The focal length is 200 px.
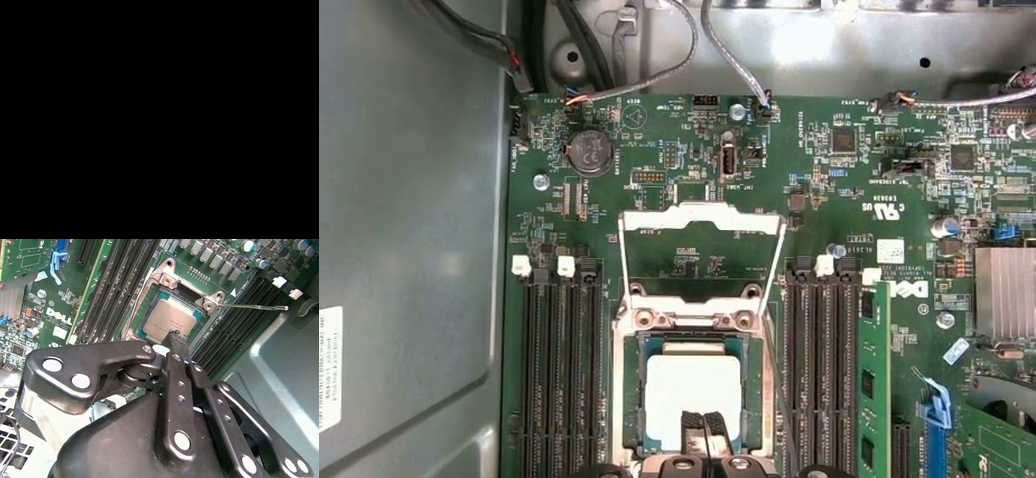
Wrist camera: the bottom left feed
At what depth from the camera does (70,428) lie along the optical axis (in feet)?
0.218

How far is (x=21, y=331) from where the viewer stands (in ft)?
0.680

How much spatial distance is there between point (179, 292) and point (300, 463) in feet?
0.496

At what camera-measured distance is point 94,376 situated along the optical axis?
0.075 m

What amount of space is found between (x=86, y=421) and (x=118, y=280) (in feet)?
0.467

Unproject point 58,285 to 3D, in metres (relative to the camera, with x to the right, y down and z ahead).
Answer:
(-0.094, -0.068, 0.182)

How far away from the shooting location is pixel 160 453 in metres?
0.062

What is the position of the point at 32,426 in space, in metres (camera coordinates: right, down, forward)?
(-0.050, 0.027, 0.077)

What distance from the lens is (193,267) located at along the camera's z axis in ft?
0.570

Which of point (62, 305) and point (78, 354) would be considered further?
point (62, 305)

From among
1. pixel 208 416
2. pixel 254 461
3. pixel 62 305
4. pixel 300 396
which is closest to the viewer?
pixel 254 461

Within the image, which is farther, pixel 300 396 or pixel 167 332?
pixel 167 332

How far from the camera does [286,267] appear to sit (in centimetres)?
17.2

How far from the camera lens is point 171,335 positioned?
16.1 cm

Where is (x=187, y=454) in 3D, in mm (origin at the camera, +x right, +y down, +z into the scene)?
(9, 30, 60)

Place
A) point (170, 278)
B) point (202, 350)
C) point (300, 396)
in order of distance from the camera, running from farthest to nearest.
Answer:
1. point (202, 350)
2. point (170, 278)
3. point (300, 396)

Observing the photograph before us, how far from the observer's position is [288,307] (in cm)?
19.1

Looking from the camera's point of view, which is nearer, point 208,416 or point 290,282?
point 208,416

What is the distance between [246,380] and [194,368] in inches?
4.02

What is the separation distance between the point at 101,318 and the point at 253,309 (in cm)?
15.0

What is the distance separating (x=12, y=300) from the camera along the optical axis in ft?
0.587

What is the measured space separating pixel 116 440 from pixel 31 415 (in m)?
0.037

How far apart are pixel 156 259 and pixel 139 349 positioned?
0.102 meters
